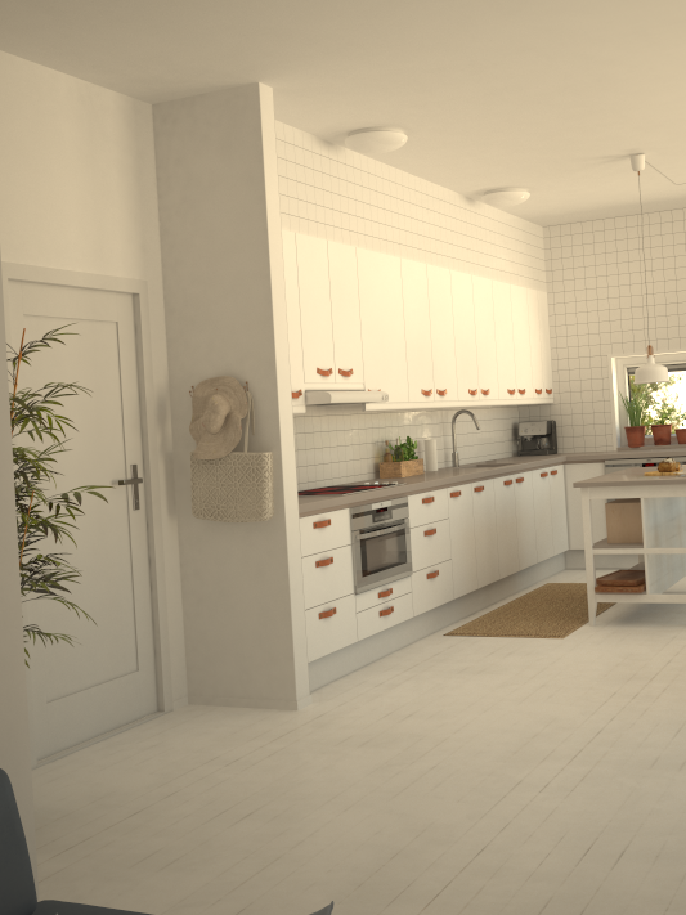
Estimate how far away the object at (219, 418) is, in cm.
531.8
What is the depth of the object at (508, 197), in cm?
823.2
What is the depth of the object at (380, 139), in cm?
634.6
